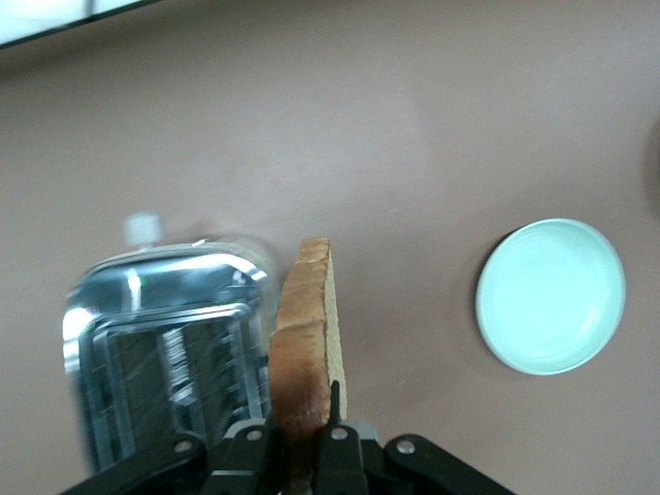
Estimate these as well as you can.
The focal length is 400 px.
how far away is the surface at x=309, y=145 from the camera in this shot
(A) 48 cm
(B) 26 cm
A
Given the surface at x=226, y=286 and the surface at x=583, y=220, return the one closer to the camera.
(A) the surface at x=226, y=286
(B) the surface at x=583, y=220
A
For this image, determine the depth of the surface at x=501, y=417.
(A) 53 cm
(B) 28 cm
A
